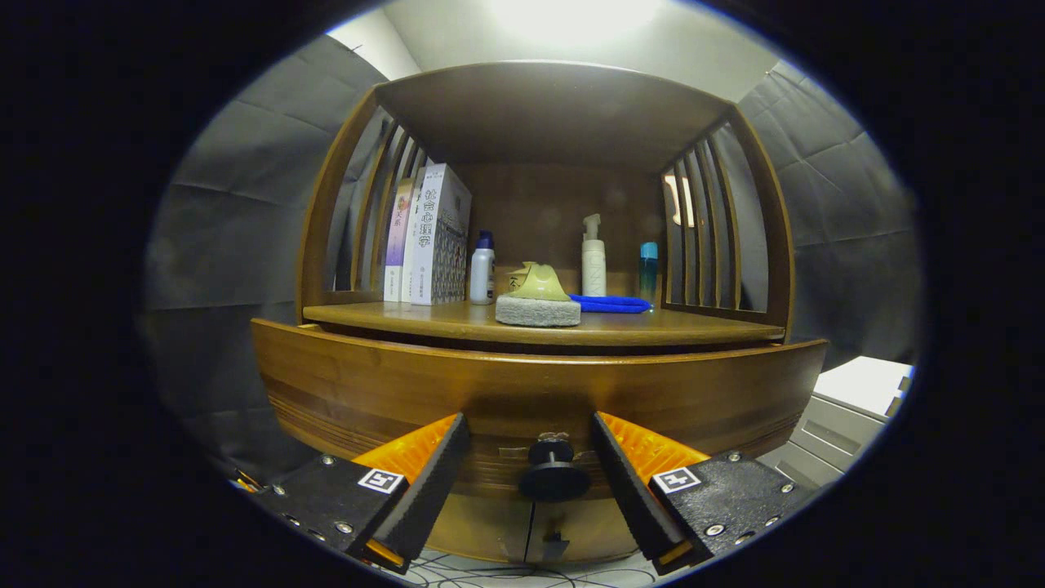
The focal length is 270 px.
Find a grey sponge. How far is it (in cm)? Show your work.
Location: (520, 311)
Endpoints: (496, 308), (580, 316)
Size in the image = √((580 - 496)² + (316 - 308)²) = 84 px
Real size ≈ 7.0 cm
Depth = focal length × real size / size in the image = 270 × 7.0 / 84 = 22.5 cm
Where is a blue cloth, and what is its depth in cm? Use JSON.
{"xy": [593, 303], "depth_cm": 38.4}
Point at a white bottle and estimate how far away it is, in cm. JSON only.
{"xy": [593, 247], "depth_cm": 46.3}
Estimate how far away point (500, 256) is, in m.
0.553
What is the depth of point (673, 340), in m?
0.200
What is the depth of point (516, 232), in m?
0.549
